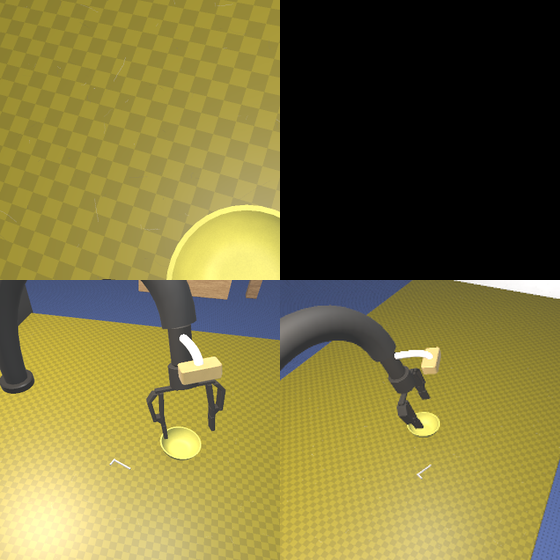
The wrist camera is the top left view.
**Question:** camera to point (x=210, y=236) distance pls
Tell me briefly.
**Answer:** In this image, the depth of point (x=210, y=236) is roughly 20.2 cm.

**Question:** please estimate depth for point (x=113, y=25)
Tell me briefly.
**Answer:** The z-distance from the camera to point (x=113, y=25) is 28.0 cm.

**Question:** How far does point (x=83, y=273) lie from the point of view of this shot? Tell me briefly.
**Answer:** Measured from the camera, point (x=83, y=273) is 23.4 cm away.

**Question:** Find the depth of point (x=112, y=149). Tell me briefly.
**Answer:** The camera sees point (x=112, y=149) at a depth of 25.3 cm.

**Question:** Checking: how far is point (x=170, y=123) from point (x=112, y=149)? Tell me briefly.
**Answer:** The vector from point (x=170, y=123) to point (x=112, y=149) has a length of 4.5 cm.

